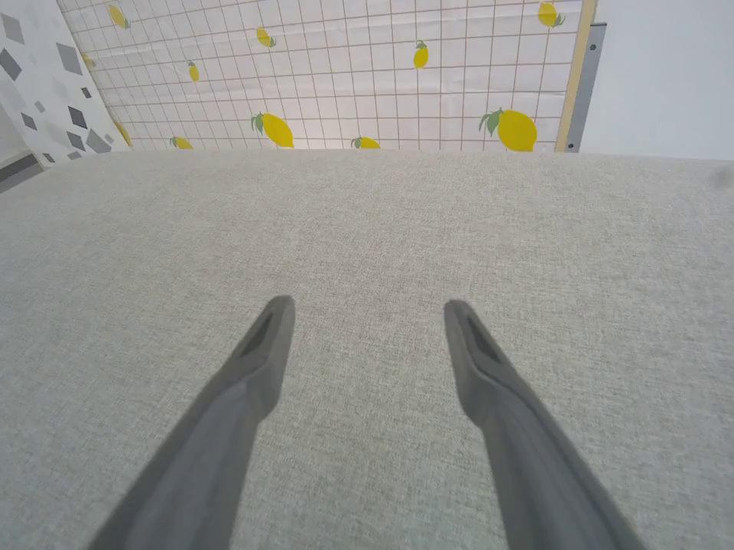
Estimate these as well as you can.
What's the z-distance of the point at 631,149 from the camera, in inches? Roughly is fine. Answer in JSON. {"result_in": 35}
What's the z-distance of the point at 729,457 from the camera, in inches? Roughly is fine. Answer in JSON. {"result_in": 5}
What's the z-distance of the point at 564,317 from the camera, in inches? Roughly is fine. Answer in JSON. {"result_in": 7}
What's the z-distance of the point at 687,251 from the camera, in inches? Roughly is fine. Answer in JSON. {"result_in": 8}
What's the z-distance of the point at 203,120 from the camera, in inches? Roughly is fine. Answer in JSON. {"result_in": 40}
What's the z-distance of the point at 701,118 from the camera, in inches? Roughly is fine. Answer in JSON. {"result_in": 32}
